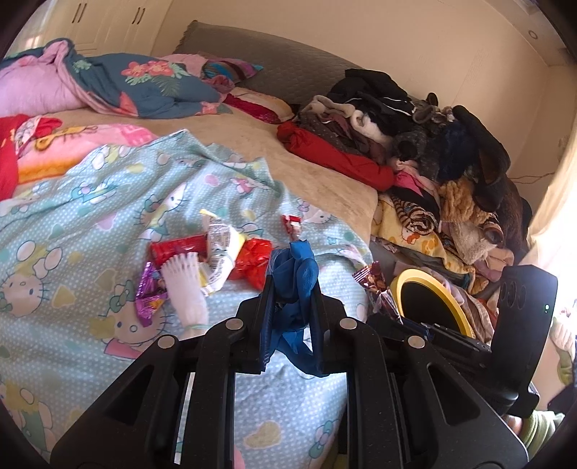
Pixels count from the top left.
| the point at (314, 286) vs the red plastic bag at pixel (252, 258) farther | the red plastic bag at pixel (252, 258) |
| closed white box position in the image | closed white box not visible |
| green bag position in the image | no green bag in view |
